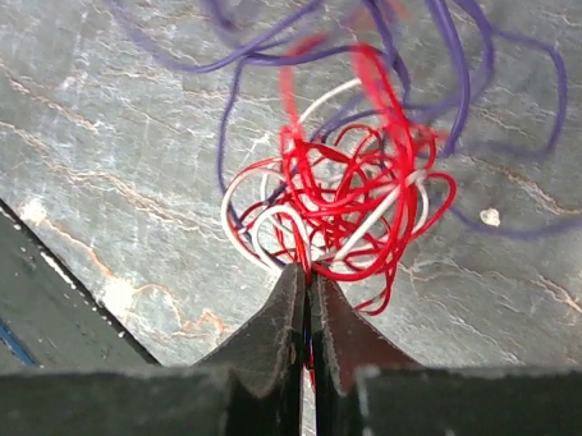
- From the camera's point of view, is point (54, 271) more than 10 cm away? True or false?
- true
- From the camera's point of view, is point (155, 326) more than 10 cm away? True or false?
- true
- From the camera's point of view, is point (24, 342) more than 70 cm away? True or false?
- false
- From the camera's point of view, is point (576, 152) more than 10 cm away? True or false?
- true
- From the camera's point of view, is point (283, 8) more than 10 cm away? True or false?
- true
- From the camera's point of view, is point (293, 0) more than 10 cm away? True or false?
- true
